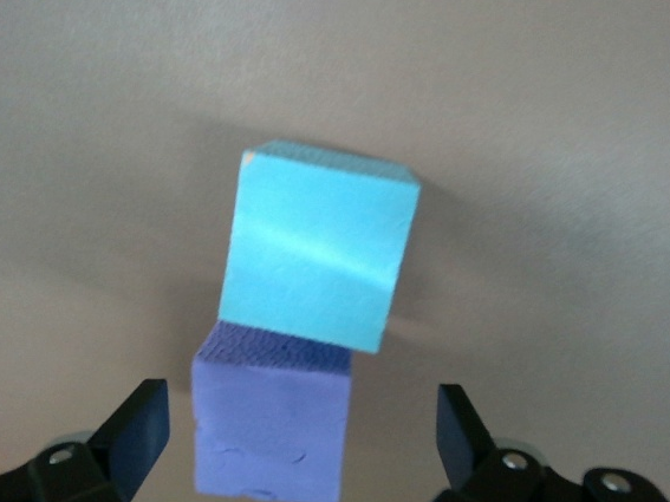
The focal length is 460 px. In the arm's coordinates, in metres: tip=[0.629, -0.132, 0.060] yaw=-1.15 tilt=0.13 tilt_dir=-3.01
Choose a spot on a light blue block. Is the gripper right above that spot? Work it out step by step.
Light blue block: pixel (318, 247)
Spot straight below the gripper: (305, 397)
Error right in the image ≈ 0.006 m
Error up in the image ≈ 0.058 m
Image right, in the arm's axes = (cos(yaw), sin(yaw)) = (cos(-1.15), sin(-1.15)) = (0.408, -0.913)
Image up, in the arm's axes = (-sin(yaw), cos(yaw)) = (0.913, 0.408)
Move = error right × image right + error up × image up = 0.006 × (0.408, -0.913) + 0.058 × (0.913, 0.408) = (0.055, 0.018) m
Target = tip + move = (0.629, -0.132) + (0.055, 0.018) = (0.684, -0.114) m
Length of the move = √(0.055² + 0.018²) = 0.058 m
Lined up (within 0.02 m)? 0.058 ≥ 0.02, so no
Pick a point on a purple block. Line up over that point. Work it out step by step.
Purple block: pixel (270, 430)
Spot straight below the gripper: (305, 397)
Error right in the image ≈ -0.014 m
Error up in the image ≈ -0.014 m
Image right, in the arm's axes = (cos(yaw), sin(yaw)) = (cos(-1.15), sin(-1.15)) = (0.408, -0.913)
Image up, in the arm's axes = (-sin(yaw), cos(yaw)) = (0.913, 0.408)
Move = error right × image right + error up × image up = -0.014 × (0.408, -0.913) + (-0.014) × (0.913, 0.408) = (-0.018, 0.007) m
Target = tip + move = (0.629, -0.132) + (-0.018, 0.007) = (0.611, -0.125) m
Length of the move = √((-0.018)² + 0.007²) = 0.019 m
Lined up before moving (within 0.02 m)? 0.019 < 0.02, so yes
